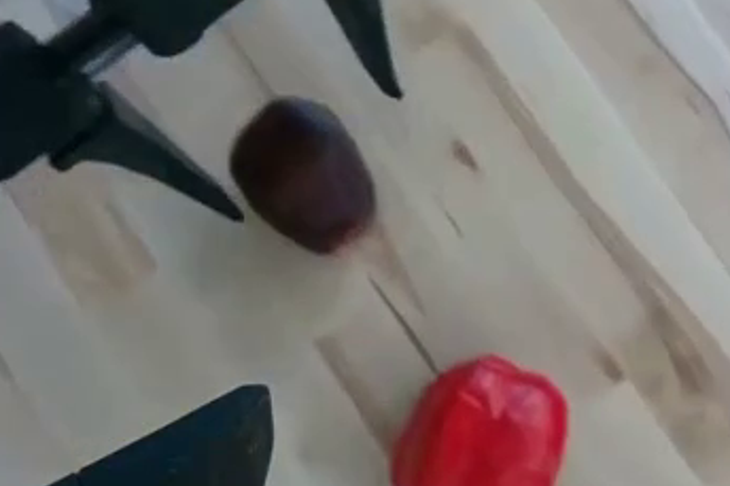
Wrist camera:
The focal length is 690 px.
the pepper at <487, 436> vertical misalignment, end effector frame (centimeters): 10 down
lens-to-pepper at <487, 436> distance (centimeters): 31
